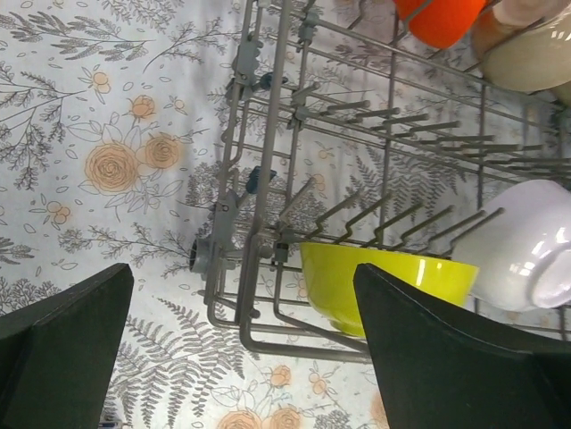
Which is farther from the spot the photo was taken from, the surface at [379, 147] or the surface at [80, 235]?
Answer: The surface at [379, 147]
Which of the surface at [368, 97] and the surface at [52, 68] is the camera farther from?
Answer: The surface at [368, 97]
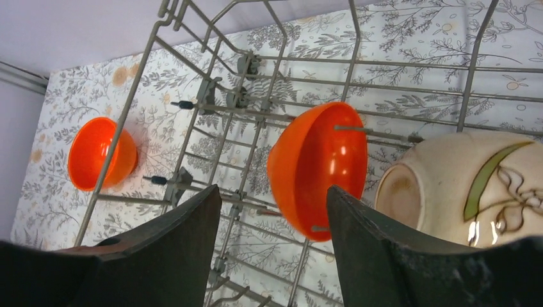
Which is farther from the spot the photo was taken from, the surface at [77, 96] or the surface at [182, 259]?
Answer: The surface at [77, 96]
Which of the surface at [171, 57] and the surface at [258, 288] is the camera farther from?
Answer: The surface at [171, 57]
